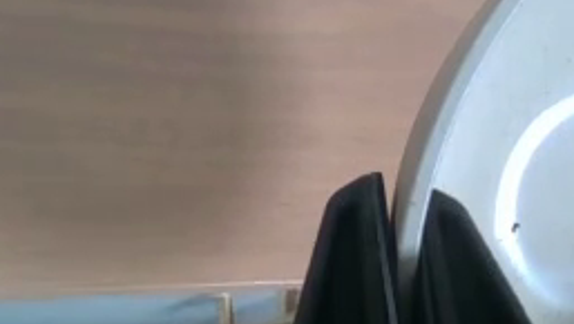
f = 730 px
Estimate, in the real 3D scene, the distance from the surface at (356, 45) to the surface at (164, 166). In centimetres, please.
9.9 centimetres.

I want to know how far the surface at (228, 30) is from the camera. In centimetres, please.
28.9 centimetres.

How far does the camera sit from the surface at (356, 45)? In centimetres, please.
31.2 centimetres.

In this image, which is closer: the surface at (88, 275) or the surface at (262, 135)?
The surface at (88, 275).

What distance is the surface at (237, 59) from the camera at? In centimetres, please.
28.9 centimetres.

